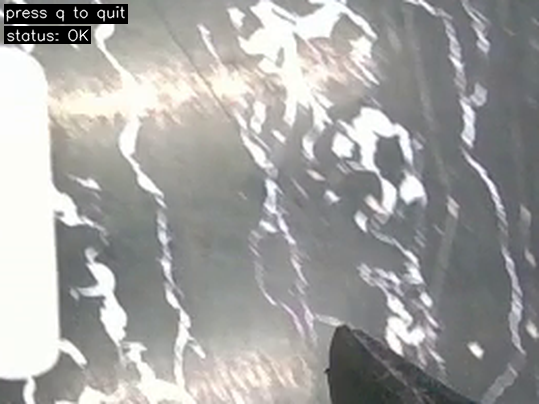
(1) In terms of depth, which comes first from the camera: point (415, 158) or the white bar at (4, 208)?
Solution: The white bar at (4, 208)
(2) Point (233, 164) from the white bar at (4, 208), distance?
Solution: ~9.7 cm
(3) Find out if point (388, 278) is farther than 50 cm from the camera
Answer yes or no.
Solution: No
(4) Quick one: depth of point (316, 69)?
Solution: ~31.7 cm
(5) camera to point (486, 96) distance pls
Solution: ~34.0 cm
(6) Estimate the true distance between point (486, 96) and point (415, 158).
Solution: ~3.9 cm
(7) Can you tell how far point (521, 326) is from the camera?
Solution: ~35.3 cm
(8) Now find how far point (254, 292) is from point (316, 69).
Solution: ~8.9 cm
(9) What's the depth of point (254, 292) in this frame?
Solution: ~31.5 cm
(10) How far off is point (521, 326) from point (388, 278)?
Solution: ~6.5 cm
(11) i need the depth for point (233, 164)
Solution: ~30.9 cm
